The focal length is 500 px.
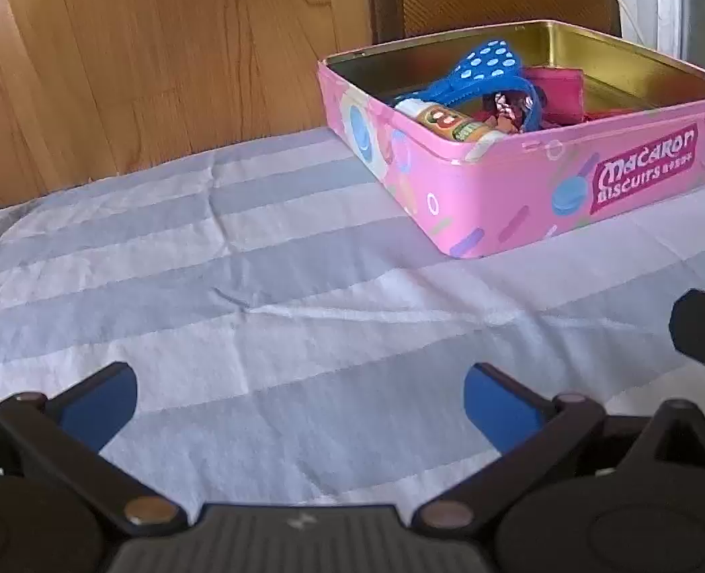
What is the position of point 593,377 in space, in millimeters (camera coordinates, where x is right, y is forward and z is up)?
(106, 201, -41)

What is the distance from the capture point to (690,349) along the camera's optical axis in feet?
0.385

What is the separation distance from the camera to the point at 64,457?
0.069 m

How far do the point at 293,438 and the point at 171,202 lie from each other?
0.877ft

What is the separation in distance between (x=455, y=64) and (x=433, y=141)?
314 mm

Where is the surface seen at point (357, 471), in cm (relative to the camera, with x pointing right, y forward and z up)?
(0.3, 18.2, -7.0)

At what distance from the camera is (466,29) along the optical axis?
0.491 metres

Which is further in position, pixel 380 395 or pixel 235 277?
pixel 235 277

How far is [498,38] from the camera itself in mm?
506

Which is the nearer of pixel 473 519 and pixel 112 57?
pixel 473 519

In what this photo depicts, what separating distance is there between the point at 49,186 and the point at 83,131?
0.075 m

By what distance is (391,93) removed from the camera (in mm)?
508

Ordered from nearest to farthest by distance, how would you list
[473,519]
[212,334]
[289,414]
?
[473,519] < [289,414] < [212,334]

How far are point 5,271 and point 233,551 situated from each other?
1.274 ft

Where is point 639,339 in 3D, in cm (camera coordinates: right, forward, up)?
(13.8, 21.2, -2.7)

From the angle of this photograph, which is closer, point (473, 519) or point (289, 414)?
point (473, 519)

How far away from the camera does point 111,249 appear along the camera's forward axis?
338mm

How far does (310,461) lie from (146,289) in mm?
166

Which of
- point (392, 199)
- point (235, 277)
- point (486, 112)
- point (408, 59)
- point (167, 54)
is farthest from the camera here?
point (408, 59)

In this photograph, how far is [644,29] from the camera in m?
0.542

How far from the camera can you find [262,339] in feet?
0.806

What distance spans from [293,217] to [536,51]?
1.286 ft

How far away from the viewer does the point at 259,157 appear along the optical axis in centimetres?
45.6
